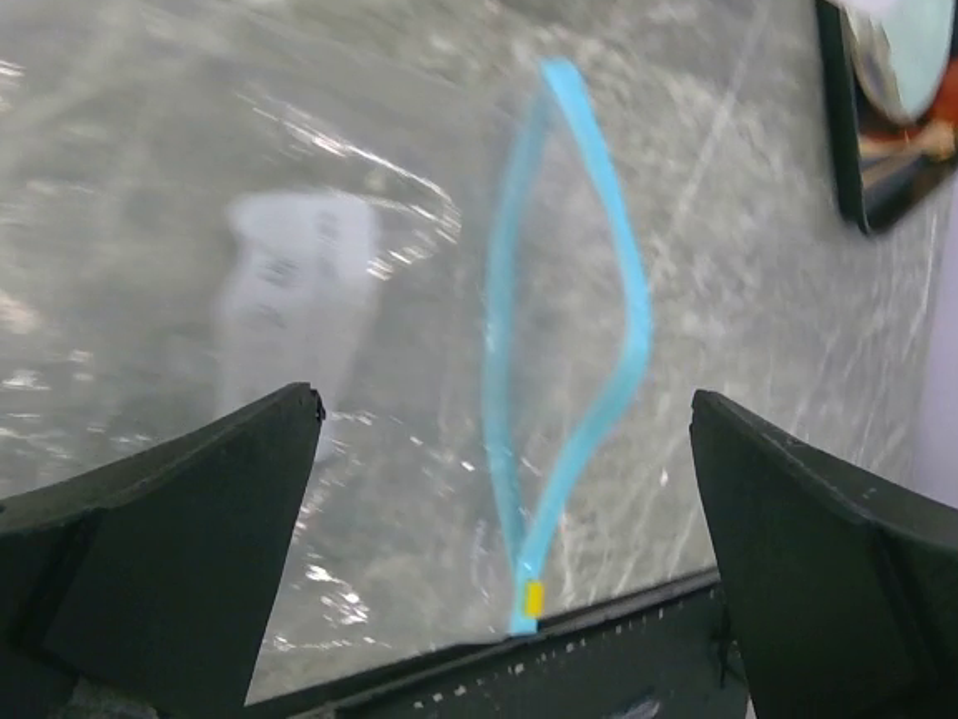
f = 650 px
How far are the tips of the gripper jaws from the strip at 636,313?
The gap is 24.3 centimetres.
